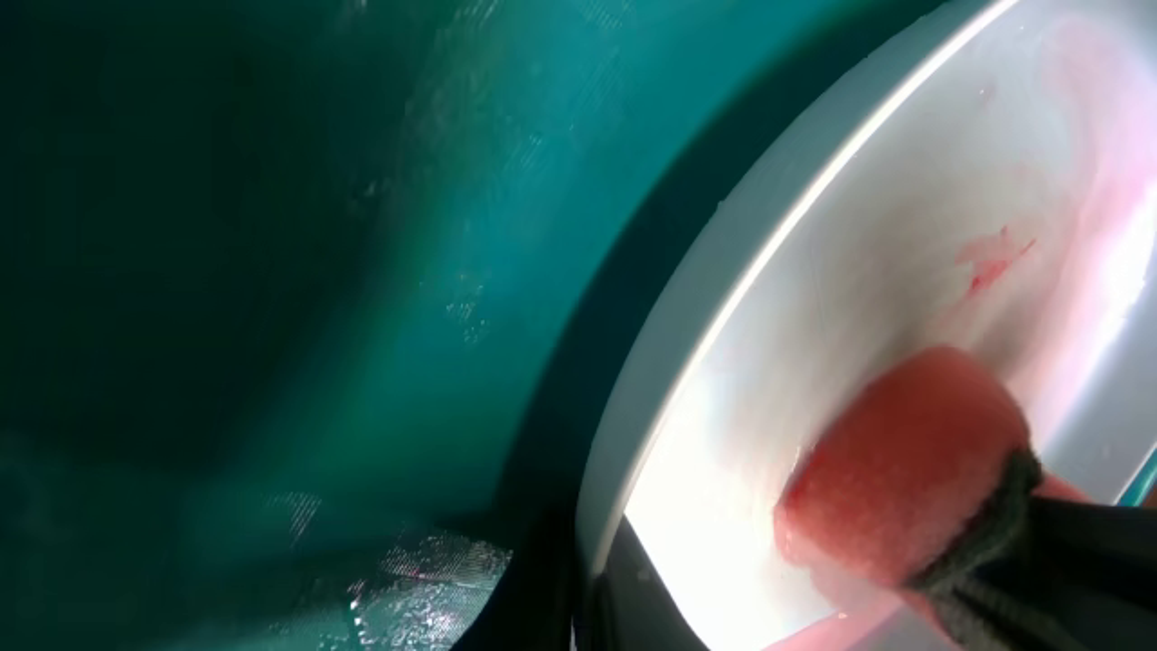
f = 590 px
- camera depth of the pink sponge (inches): 4.4
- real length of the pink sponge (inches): 2.0
